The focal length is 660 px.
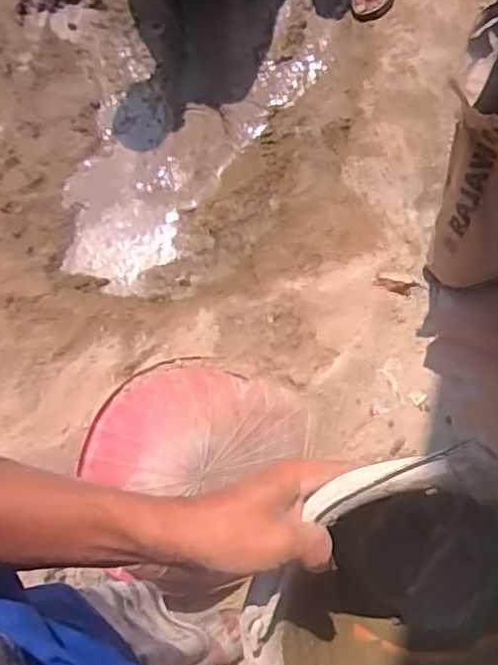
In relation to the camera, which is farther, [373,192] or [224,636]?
[373,192]

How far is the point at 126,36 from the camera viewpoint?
1880 millimetres

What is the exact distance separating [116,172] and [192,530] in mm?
1577

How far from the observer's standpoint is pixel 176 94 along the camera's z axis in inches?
73.63

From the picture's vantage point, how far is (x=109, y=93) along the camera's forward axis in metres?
1.878

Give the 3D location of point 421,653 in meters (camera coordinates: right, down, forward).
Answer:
(0.146, 0.272, 0.531)

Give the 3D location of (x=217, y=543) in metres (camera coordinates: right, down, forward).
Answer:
(-0.017, 0.121, 0.375)

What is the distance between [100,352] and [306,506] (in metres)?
1.185

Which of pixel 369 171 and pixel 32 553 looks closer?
pixel 32 553

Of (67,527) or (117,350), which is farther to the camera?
(117,350)

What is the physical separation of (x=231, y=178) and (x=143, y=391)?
809 mm

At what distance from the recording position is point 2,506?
1.362 ft

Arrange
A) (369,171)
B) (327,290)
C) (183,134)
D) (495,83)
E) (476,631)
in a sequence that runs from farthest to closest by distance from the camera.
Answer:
(183,134) → (369,171) → (327,290) → (495,83) → (476,631)

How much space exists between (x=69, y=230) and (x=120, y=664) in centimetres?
138.9

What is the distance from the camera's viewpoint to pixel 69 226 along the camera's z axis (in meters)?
1.779

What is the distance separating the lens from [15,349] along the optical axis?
145.3cm

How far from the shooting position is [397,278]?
57.09 inches

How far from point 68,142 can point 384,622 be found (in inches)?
63.94

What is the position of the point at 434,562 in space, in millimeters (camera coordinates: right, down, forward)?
(166, 206, 565)

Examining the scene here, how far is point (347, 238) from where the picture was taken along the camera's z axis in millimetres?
1590

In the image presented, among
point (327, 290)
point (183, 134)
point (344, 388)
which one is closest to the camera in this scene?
point (344, 388)

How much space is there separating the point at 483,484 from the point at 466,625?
229mm

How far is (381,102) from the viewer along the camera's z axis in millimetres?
1735
